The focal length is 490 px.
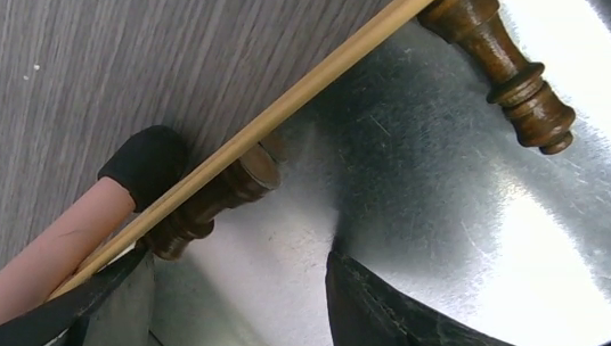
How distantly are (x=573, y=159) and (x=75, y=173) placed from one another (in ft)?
0.513

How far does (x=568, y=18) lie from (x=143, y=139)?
0.374 ft

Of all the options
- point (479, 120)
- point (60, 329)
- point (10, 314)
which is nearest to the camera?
point (60, 329)

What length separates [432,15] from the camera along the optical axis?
0.376 feet

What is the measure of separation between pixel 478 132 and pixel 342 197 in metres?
0.041

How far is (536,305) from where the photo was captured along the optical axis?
0.150m

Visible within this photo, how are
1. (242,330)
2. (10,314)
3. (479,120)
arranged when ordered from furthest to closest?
1. (242,330)
2. (479,120)
3. (10,314)

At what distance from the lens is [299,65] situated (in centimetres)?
14.2

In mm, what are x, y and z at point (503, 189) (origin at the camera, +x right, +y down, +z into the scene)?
(53, 5, 141)

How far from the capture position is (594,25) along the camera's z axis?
124mm

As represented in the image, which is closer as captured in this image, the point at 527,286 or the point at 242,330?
the point at 527,286

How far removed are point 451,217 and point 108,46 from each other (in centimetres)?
11.7

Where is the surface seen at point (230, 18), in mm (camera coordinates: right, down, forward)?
(-22, -44, 142)

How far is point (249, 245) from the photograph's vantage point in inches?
6.48

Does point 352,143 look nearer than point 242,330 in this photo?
Yes

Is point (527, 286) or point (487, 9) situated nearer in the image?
point (487, 9)

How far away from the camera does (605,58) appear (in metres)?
0.125

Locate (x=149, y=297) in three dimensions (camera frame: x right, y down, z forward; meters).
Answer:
(-0.045, 0.036, 0.136)

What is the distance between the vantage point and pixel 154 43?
14.9cm

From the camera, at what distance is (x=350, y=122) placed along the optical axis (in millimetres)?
143

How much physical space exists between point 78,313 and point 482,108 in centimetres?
10.9

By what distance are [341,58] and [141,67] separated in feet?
0.282

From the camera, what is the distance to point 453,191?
144 millimetres
